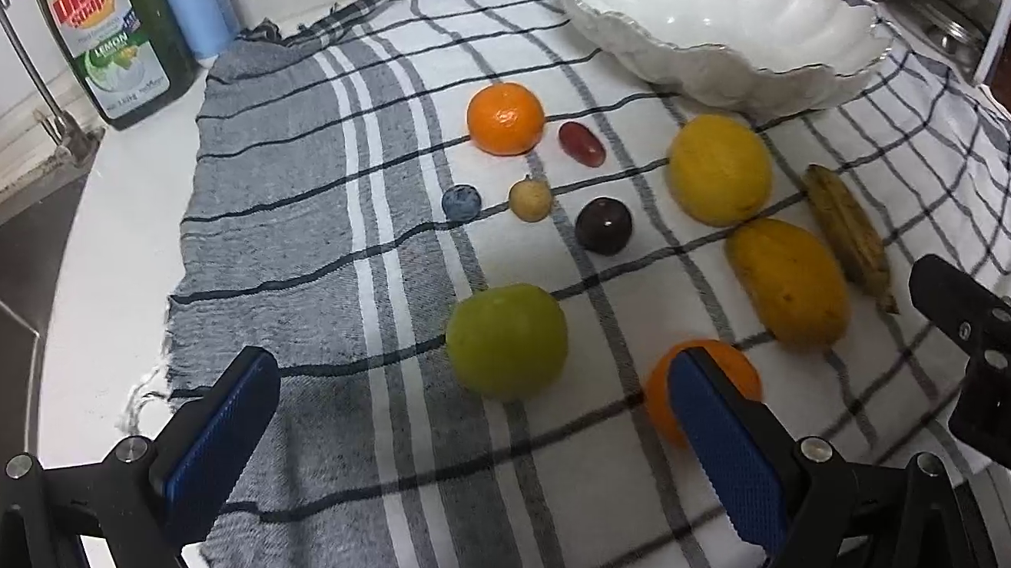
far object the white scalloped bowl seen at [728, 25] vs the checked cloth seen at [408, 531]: The white scalloped bowl.
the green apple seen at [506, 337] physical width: 46mm.
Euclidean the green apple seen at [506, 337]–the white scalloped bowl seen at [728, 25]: 376mm.
